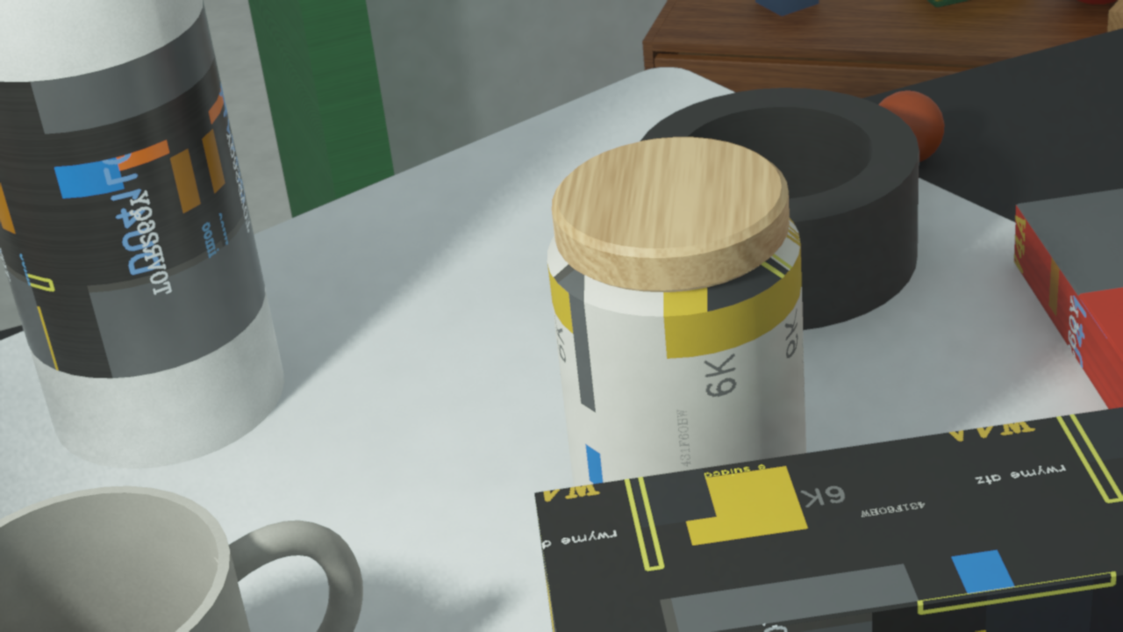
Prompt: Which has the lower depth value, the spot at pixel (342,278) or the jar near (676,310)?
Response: The jar near (676,310)

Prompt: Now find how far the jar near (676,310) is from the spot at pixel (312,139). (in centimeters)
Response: 139.4 cm

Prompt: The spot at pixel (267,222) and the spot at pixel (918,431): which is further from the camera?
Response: The spot at pixel (267,222)

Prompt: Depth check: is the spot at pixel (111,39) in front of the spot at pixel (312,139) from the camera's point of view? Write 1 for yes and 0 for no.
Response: 1

